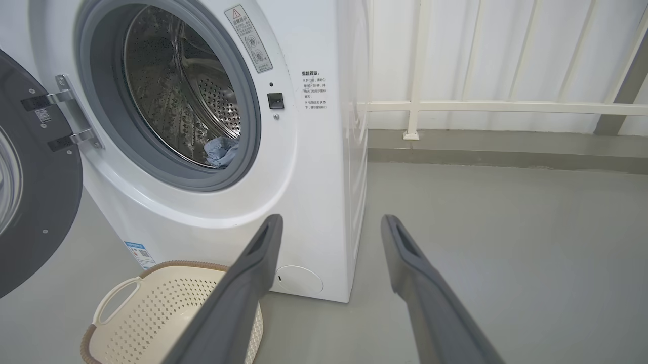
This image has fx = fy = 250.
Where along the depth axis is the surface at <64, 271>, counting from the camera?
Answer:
27.1 in
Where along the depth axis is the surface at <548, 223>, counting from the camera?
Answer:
26.3 in
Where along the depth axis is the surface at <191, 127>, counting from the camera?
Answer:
26.1 in
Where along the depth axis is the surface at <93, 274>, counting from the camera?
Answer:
26.4 in
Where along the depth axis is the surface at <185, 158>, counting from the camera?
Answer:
20.2 in
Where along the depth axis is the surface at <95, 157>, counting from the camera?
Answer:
18.1 in
